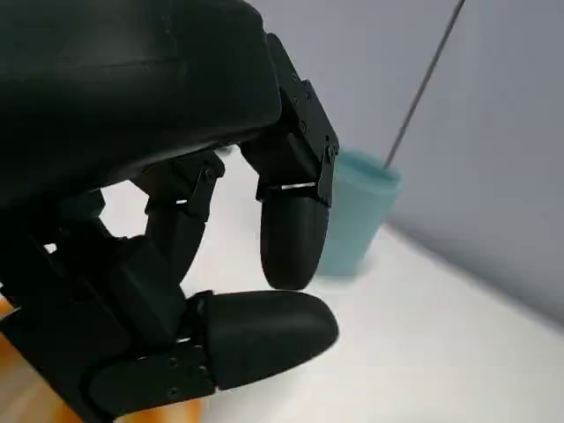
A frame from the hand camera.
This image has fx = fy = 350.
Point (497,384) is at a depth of 254 mm.
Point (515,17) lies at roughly 313 mm from the camera.
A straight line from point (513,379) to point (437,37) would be 322 mm long.
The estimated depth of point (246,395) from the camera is 188 mm.
